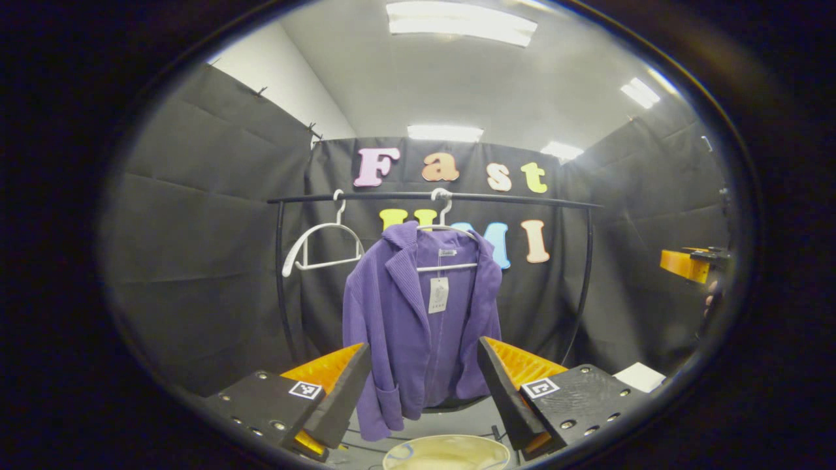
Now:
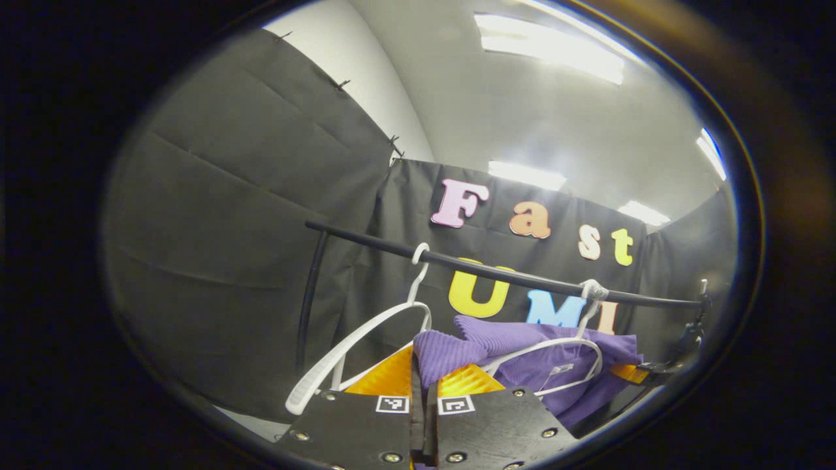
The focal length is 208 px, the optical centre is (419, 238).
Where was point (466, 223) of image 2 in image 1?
[384, 181]
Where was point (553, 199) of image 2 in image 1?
[459, 147]
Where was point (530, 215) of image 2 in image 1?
[438, 164]
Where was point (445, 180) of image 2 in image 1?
[361, 150]
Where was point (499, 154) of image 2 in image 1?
[414, 120]
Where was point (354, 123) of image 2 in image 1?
[274, 120]
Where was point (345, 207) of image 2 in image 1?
[281, 191]
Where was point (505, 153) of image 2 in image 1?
[419, 118]
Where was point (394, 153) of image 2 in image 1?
[314, 137]
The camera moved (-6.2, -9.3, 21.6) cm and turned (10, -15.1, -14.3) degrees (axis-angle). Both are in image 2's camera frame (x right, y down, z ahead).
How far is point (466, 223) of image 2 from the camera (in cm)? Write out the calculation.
In image 1: (384, 181)
Lens distortion: too large to triangulate
Depth ≈ 110.3 cm
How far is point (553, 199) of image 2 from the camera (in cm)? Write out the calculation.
In image 1: (459, 147)
Lens distortion: too large to triangulate
Depth ≈ 108.6 cm
